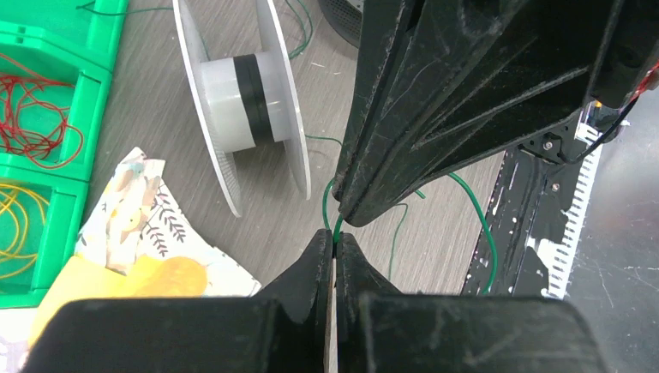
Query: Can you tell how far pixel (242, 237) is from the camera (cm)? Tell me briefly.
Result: Somewhere near 41.8 cm.
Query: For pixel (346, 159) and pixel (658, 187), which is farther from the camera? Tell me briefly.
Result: Looks like pixel (658, 187).
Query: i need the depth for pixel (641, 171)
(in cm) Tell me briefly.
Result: It's roughly 49.5 cm from the lens.
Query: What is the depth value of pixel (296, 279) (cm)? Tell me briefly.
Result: Maybe 9.1 cm.
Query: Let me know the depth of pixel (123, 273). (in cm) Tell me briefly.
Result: About 38.4 cm.
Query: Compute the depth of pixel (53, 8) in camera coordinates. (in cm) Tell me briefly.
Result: Around 43.3 cm.
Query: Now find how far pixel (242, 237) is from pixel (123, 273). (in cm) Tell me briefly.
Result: The distance is about 12.5 cm.
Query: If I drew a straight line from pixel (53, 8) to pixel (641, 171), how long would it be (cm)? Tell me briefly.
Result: Just about 77.3 cm.
